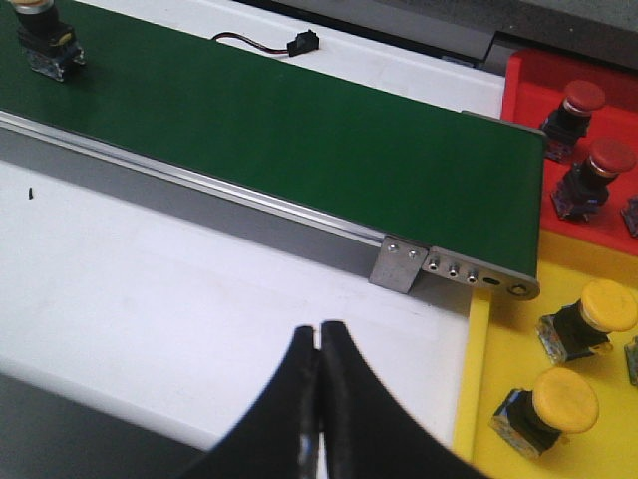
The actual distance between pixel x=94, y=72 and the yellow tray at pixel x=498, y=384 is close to 41.0 cm.
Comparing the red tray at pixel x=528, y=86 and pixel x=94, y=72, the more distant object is the red tray at pixel x=528, y=86.
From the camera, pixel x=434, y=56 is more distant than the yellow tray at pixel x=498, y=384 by 23.2 cm.
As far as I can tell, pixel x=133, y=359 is 35.4 cm from the camera.
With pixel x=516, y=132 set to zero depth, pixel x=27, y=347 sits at -7.3 cm.
